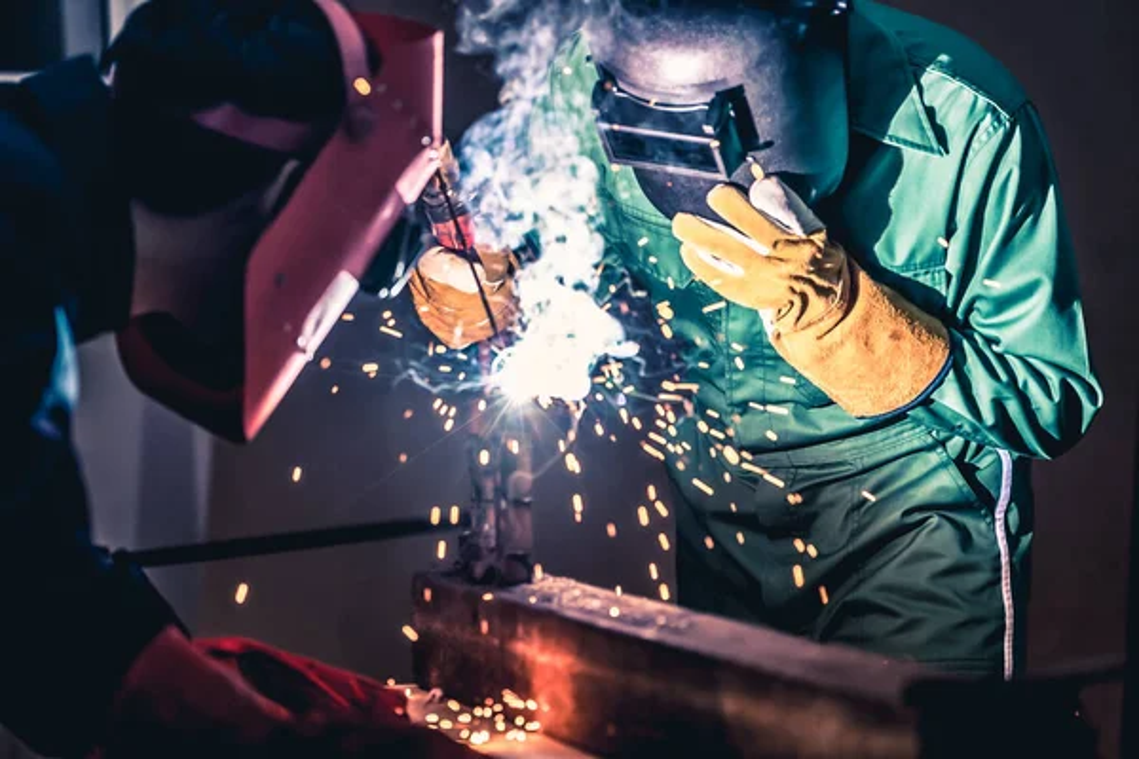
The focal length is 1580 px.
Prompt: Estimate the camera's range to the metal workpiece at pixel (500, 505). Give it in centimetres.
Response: Measured from the camera, the metal workpiece at pixel (500, 505) is 154.7 centimetres away.

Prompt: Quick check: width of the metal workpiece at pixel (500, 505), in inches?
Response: The breadth of the metal workpiece at pixel (500, 505) is about 2.3 inches.

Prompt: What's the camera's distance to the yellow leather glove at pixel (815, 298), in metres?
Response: The z-distance from the camera to the yellow leather glove at pixel (815, 298) is 1.454 metres.

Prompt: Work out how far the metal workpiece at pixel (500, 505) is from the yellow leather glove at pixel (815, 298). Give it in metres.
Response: The distance of the metal workpiece at pixel (500, 505) from the yellow leather glove at pixel (815, 298) is about 0.366 metres.

